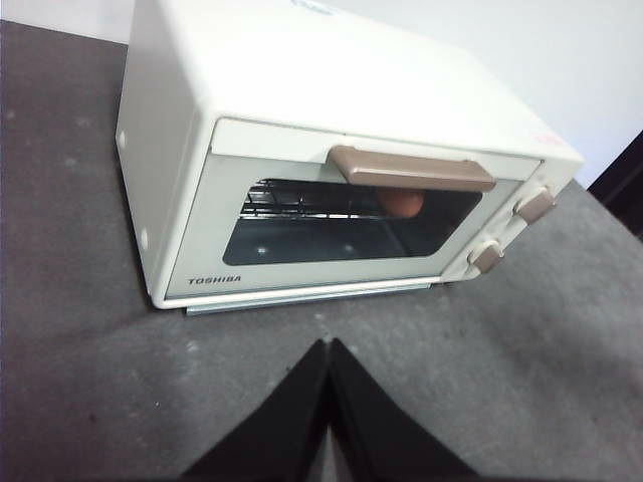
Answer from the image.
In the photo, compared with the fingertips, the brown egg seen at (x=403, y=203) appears higher.
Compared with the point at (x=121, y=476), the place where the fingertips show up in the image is higher.
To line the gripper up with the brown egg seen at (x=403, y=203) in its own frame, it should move 60 millimetres to the right and 31 millimetres down.
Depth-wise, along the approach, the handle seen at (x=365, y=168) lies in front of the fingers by 169 millimetres.
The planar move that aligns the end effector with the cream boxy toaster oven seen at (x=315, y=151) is 9 millimetres to the left and 25 millimetres up.
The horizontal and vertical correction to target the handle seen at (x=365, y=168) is 21 millimetres to the right and 16 millimetres up.
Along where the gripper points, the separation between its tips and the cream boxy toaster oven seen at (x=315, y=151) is 175 millimetres.
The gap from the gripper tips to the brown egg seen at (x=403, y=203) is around 266 millimetres.
